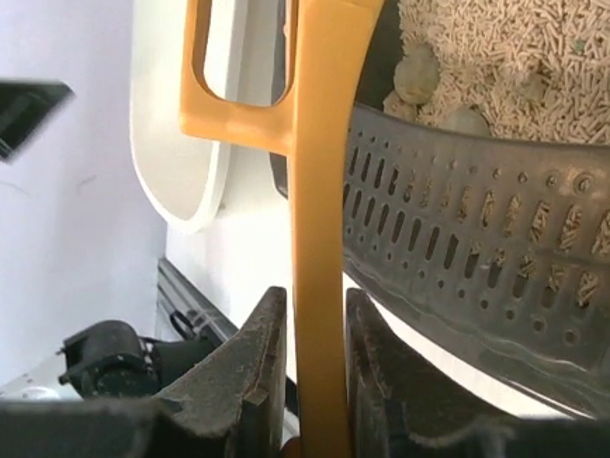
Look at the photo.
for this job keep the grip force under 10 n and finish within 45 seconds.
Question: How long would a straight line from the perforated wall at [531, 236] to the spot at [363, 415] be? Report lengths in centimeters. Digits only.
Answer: 9.1

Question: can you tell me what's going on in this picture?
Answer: a gripper is holding a long plastic tool next to a slotted container of pellets, with a pale curved tray off to the left.

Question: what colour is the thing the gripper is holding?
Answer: it's a yellowish orange.

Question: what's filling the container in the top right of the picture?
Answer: small tan pellets

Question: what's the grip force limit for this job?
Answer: 10 n

